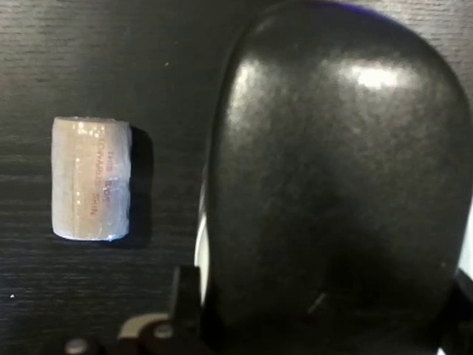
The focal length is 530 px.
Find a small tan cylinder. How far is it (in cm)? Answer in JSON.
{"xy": [90, 140], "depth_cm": 33.6}
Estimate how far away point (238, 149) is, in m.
0.13
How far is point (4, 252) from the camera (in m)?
0.40
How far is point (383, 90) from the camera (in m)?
0.12
